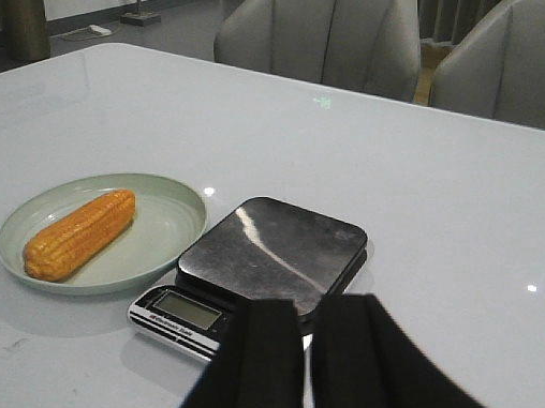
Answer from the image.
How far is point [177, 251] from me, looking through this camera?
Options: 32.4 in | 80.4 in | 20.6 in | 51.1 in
20.6 in
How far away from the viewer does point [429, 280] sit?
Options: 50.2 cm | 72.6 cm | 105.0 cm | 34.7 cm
50.2 cm
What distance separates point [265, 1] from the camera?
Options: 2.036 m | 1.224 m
1.224 m
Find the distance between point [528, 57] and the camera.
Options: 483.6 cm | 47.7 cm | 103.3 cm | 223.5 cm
103.3 cm
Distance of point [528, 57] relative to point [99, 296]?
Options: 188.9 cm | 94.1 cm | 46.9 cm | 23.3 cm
94.1 cm
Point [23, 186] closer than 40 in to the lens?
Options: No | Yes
Yes
